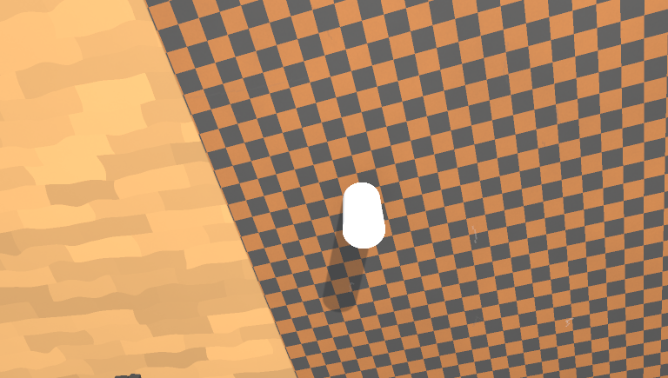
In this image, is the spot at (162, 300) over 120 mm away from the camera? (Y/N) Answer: Y
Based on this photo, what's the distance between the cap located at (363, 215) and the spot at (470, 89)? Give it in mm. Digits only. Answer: 66
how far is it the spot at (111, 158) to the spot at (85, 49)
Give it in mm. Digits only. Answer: 44
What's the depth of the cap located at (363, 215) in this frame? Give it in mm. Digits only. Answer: 167
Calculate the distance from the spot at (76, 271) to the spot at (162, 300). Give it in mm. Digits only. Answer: 42
